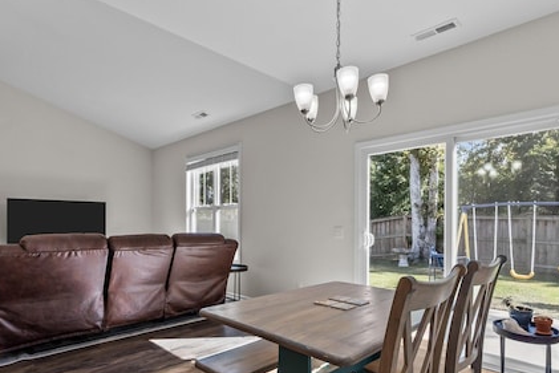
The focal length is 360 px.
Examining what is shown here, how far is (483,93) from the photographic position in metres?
2.81

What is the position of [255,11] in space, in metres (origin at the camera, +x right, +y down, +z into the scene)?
(-0.18, -1.35, 2.95)

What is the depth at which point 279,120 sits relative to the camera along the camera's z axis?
4.54 metres

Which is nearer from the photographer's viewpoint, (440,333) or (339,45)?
(440,333)

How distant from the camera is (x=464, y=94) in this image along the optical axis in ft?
9.58

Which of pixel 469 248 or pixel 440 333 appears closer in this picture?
pixel 440 333

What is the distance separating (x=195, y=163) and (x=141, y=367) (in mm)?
3768

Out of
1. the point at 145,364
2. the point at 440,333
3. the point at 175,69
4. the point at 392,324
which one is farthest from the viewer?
the point at 175,69

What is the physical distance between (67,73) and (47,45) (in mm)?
597

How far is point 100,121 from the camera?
6408 mm

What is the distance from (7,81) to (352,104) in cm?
592

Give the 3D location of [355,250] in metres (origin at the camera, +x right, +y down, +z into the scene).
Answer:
(0.76, 0.65, 3.53)

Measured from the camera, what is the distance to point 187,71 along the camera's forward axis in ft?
14.1

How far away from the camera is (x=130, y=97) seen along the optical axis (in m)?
5.30

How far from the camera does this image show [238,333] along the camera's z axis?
341cm

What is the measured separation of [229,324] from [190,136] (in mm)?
4988

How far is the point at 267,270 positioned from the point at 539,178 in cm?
304

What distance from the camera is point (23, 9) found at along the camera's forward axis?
155 inches

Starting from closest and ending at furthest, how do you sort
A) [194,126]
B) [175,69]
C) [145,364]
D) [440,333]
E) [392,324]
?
[392,324] < [440,333] < [145,364] < [175,69] < [194,126]

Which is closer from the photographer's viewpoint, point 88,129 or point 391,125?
point 391,125

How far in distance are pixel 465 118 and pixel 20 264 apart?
358 cm

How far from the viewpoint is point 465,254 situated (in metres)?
2.89

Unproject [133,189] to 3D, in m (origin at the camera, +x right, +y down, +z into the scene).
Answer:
(-2.80, 0.09, 6.96)
